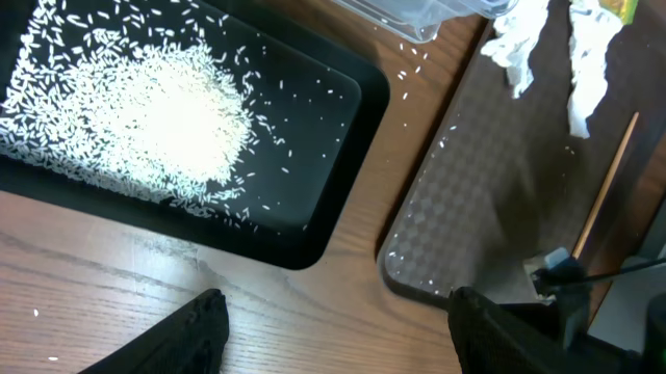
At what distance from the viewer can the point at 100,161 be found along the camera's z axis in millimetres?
264

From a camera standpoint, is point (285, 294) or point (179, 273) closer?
point (179, 273)

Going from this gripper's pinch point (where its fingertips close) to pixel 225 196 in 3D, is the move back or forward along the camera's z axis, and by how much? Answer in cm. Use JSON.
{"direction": "forward", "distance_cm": 20.3}

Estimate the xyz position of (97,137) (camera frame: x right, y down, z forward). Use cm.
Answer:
(-18.5, -3.9, 26.0)

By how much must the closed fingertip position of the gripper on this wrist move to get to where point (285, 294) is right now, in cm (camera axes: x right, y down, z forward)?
(-4.9, 7.4, 24.5)

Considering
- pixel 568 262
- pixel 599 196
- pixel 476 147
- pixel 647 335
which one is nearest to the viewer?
pixel 647 335

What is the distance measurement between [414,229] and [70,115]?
32.1 cm

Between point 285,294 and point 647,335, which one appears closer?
point 647,335

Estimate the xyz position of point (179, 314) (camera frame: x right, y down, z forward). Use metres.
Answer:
(-0.035, 0.028, 0.075)

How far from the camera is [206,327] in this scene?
0.08 m

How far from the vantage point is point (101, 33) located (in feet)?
0.81

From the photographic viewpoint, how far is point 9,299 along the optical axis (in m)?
0.27

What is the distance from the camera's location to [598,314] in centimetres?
48.3

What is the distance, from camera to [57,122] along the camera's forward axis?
0.823 feet

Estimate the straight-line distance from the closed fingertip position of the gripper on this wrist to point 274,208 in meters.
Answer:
0.23

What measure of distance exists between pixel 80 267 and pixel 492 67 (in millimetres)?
428

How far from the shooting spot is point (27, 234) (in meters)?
0.26

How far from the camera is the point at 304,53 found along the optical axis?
289 millimetres

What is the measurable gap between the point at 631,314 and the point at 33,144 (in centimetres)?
68.7

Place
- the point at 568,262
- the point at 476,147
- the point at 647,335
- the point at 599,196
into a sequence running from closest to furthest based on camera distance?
the point at 647,335 → the point at 568,262 → the point at 476,147 → the point at 599,196

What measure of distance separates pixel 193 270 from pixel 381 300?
0.654 ft

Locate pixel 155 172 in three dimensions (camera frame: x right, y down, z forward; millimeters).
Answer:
(-148, -12, 277)

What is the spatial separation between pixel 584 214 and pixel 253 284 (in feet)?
1.38

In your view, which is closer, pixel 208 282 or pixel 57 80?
pixel 57 80

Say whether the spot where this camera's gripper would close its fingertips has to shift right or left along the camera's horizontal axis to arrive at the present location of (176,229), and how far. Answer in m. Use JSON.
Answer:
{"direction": "left", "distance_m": 0.127}

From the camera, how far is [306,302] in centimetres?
34.9

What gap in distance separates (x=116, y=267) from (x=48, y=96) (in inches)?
5.68
